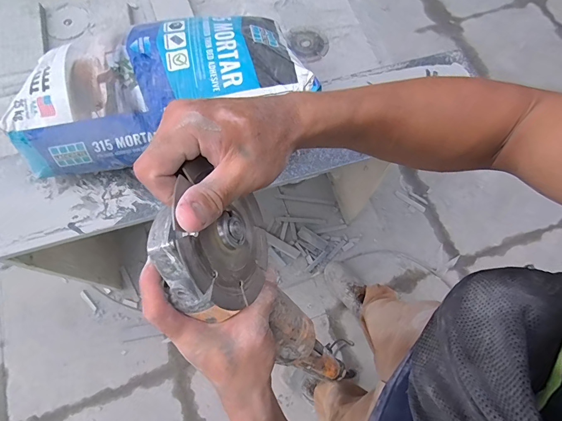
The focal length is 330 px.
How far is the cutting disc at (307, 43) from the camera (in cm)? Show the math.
Endpoints: (287, 42), (328, 42)
True size ≈ 9.8 cm
Size in the image = 328 − 287 = 41 px
Depth = focal length × true size ÷ size in the image = 330 × 9.8 ÷ 41 = 78.9 cm
